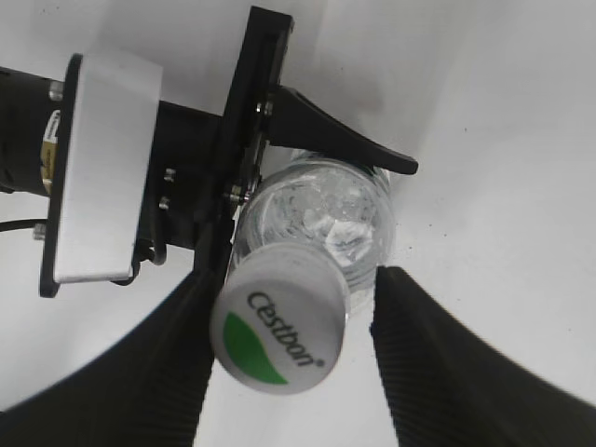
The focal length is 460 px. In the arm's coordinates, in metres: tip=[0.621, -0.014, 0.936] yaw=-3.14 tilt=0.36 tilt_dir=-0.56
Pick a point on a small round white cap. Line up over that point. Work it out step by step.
Small round white cap: pixel (279, 327)
Going straight down, the gripper lands at: (345, 227)
Error right in the picture ~ 0.010 m (measured parallel to the ground, though from here the point appears left of the landing spot)
Error up in the picture ~ 0.018 m (measured parallel to the ground, though from here the point appears below the landing spot)
Picture right, in the arm's axes = (cos(yaw), sin(yaw)) = (cos(-3.14), sin(-3.14)) = (-1.000, -0.002)
Picture up, in the arm's axes = (-sin(yaw), cos(yaw)) = (0.002, -1.000)
Move = error right * picture right + error up * picture up = 0.010 * (-1.000, -0.002) + 0.018 * (0.002, -1.000) = (-0.010, -0.018) m
New position = tip + move = (0.621, -0.014) + (-0.010, -0.018) = (0.611, -0.032) m
Distance to move = sqrt((-0.010)**2 + (-0.018)**2) = 0.021 m
Already lined up (within 0.02 m)? 0.021 >= 0.02, so no
